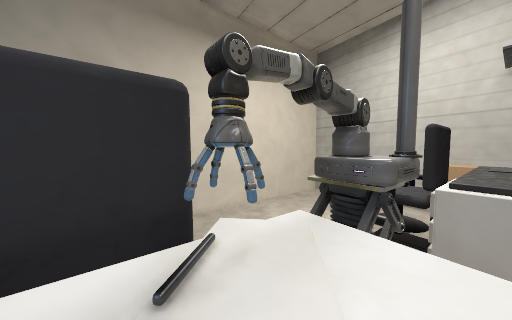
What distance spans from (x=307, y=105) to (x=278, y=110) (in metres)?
0.88

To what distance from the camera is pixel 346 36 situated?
354.3cm

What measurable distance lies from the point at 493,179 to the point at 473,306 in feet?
5.08

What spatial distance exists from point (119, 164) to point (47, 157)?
0.336 feet

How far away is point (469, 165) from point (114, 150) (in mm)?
3488

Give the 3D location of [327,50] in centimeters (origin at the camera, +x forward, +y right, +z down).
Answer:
(400.0, 152.5, -233.6)

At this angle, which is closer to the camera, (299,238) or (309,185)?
(299,238)

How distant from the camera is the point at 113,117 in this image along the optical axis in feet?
1.24

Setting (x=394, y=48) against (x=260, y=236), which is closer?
(x=260, y=236)

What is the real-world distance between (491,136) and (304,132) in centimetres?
257.6

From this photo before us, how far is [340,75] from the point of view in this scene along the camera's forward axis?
3.79 m

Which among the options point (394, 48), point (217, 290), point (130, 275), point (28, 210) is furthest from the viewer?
point (394, 48)

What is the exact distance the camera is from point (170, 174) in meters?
0.45

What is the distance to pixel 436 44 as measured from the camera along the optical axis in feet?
8.66

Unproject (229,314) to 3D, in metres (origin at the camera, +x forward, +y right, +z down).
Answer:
(0.201, -0.028, 0.166)

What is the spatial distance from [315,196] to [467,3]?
337.4 centimetres

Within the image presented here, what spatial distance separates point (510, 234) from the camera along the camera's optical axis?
2.922ft

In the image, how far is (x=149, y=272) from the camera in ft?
0.90

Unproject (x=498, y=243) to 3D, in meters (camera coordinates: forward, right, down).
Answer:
(0.921, 1.191, 0.410)

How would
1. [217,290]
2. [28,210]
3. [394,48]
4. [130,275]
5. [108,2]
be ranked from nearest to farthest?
[217,290]
[130,275]
[28,210]
[108,2]
[394,48]

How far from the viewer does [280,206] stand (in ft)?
10.09

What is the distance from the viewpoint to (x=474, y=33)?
2.36 metres

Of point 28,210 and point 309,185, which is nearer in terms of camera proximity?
point 28,210
